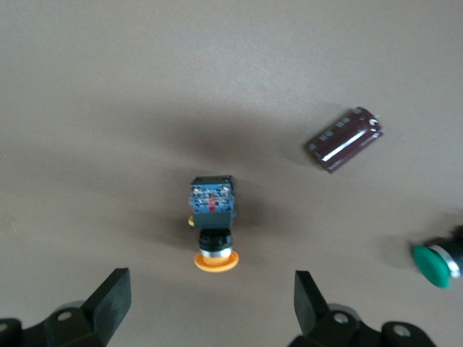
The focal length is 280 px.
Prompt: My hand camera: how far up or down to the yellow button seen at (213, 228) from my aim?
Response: 0.007 m up

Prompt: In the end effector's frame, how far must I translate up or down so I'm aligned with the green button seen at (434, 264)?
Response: 0.026 m down

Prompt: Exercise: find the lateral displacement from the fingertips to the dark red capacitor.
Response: 0.098 m to the right

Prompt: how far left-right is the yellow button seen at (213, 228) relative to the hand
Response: 0.005 m to the left

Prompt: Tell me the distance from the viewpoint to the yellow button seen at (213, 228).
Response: ~0.233 m

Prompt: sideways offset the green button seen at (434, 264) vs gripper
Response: 0.185 m to the right

